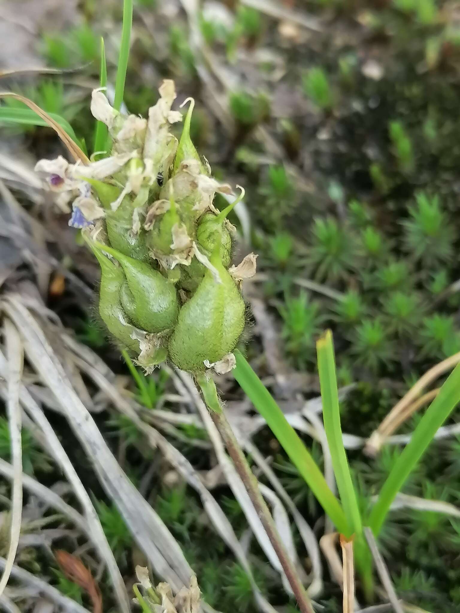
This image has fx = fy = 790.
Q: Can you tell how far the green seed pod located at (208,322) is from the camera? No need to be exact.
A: 4 inches
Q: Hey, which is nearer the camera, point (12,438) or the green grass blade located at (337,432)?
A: the green grass blade located at (337,432)
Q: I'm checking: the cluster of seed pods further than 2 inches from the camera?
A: yes
